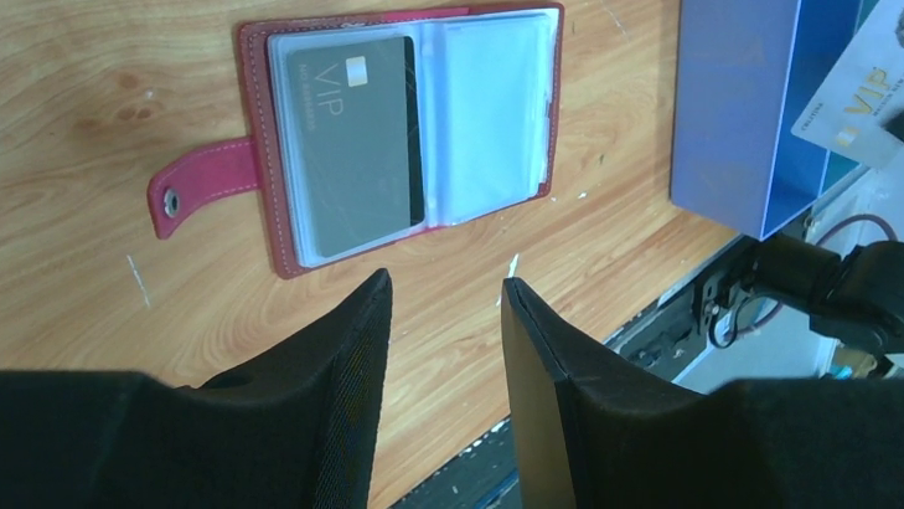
How far in the gripper's pointing direction does the card holder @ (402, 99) lie beyond the fingertips (meters)? Roughly is fine. Reply in plain English.
Answer: Counting only the direction the gripper points, the card holder is ahead of the jaw tips by 0.10 metres.
fingers to the dark VIP card @ (354, 92) how far
(Unit: meters) Roughly is fine. Reply in plain English.
Answer: The gap from the gripper tips to the dark VIP card @ (354, 92) is around 0.10 metres.
Tell me the sideways offset of the white card @ (898, 68) relative to the end effector. (Unit: meters) Roughly is fine. Reply in plain English.
Answer: The left/right displacement of the white card @ (898, 68) relative to the tool tip is 0.24 metres to the right.
Quick check: fingertips to the white card @ (898, 68), along the approach axis, how far (meters)? Roughly is fine. Reply in plain English.
Answer: Counting only the direction the gripper points, the white card @ (898, 68) is ahead of the jaw tips by 0.16 metres.
Exercise: find the lateral displacement from the fingertips to the card holder. (Unit: meters) Roughly is fine. Reply in plain English.
Answer: The arm's lateral step to align the jaws with the card holder is 0.02 metres to the left.
